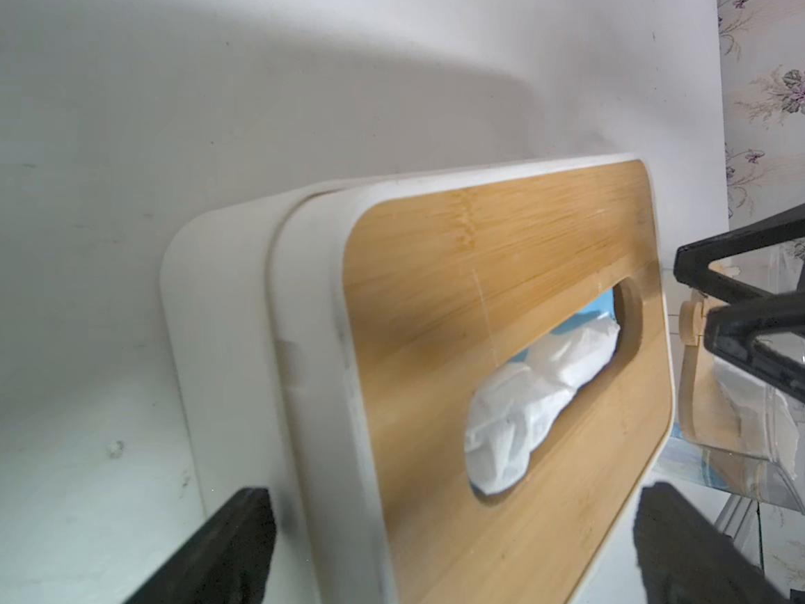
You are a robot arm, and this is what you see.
the tissue box at column 353, row 300 L/R: left
